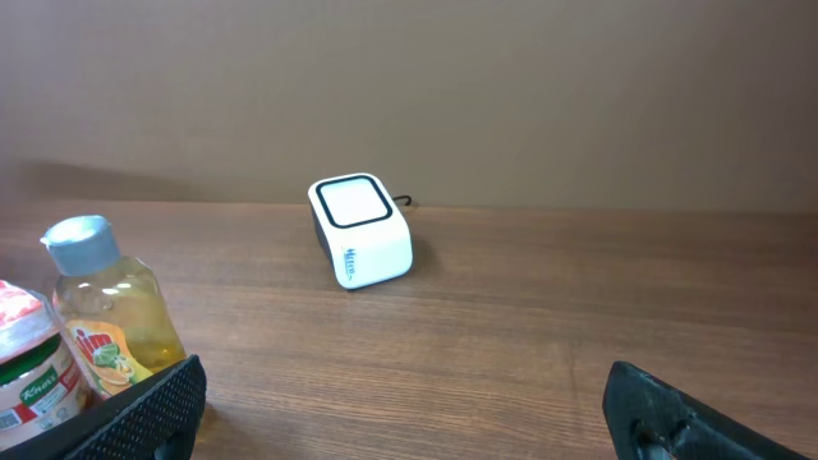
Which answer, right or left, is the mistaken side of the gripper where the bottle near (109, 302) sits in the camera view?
Right.
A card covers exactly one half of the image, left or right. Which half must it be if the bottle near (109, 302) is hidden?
Left.
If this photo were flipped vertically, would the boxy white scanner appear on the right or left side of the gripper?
Left.
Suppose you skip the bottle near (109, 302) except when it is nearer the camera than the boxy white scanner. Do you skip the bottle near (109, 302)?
No.
